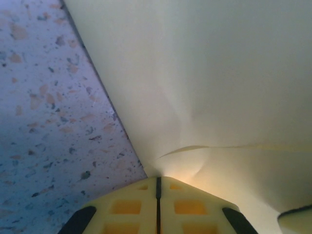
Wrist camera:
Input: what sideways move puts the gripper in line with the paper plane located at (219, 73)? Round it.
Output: right by 0.03 m
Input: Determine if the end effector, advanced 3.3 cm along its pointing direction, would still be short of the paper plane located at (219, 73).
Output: no
